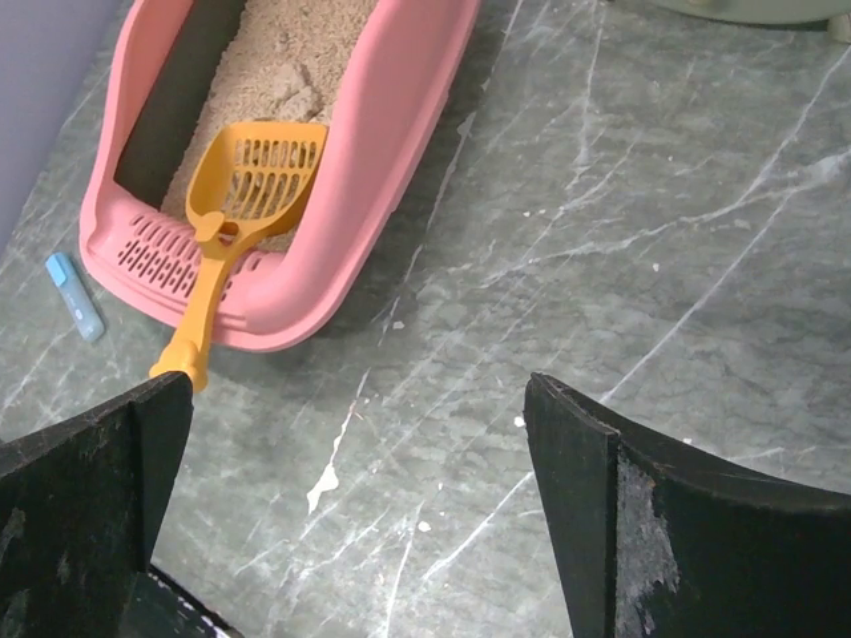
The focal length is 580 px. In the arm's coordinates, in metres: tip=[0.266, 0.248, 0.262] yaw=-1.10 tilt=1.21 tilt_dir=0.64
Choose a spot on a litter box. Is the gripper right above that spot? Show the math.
Litter box: at (287, 286)
Where the gripper would land: (536, 454)
Offset right in the image ≈ -0.136 m
Offset up in the image ≈ 0.105 m
Image right, in the arm's axes = (cos(yaw), sin(yaw)) = (cos(-1.10), sin(-1.10)) = (0.454, -0.891)
Image up, in the arm's axes = (-sin(yaw), cos(yaw)) = (0.891, 0.454)
Move = offset right · image right + offset up · image up = -0.136 · (0.454, -0.891) + 0.105 · (0.891, 0.454) = (0.032, 0.169) m
Target = tip + move = (0.266, 0.248) + (0.032, 0.169) = (0.298, 0.417) m
Length of the move = √(0.032² + 0.169²) = 0.172 m
Lined up (within 0.02 m)? 0.172 ≥ 0.02, so no
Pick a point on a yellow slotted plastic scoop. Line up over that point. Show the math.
Yellow slotted plastic scoop: at (253, 180)
Where the gripper would land: (536, 454)
Offset right in the image ≈ -0.205 m
Offset up in the image ≈ 0.225 m
Image right, in the arm's axes = (cos(yaw), sin(yaw)) = (cos(-1.10), sin(-1.10)) = (0.454, -0.891)
Image up, in the arm's axes = (-sin(yaw), cos(yaw)) = (0.891, 0.454)
Move = offset right · image right + offset up · image up = -0.205 · (0.454, -0.891) + 0.225 · (0.891, 0.454) = (0.107, 0.285) m
Target = tip + move = (0.266, 0.248) + (0.107, 0.285) = (0.373, 0.533) m
Length of the move = √(0.107² + 0.285²) = 0.304 m
Lined up already (within 0.02 m)? 0.304 ≥ 0.02, so no
